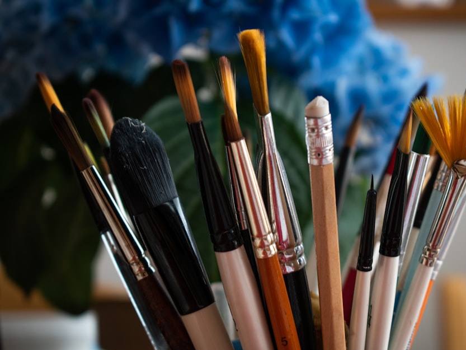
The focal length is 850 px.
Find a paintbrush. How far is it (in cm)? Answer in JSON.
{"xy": [442, 174], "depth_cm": 29.1}
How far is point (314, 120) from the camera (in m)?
0.247
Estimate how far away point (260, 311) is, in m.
0.271
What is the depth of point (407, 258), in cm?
30.7
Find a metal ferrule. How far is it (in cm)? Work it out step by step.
Location: (280, 201)
Edges: (261, 115), (293, 270)
Size in pixels = sqrt((293 - 261)**2 + (270 - 115)**2) = 158 px
Actual size ~ 5.0 cm
Distance from the camera = focal length * actual size / size in pixels = 850 * 5.0 / 158 = 26.9 cm
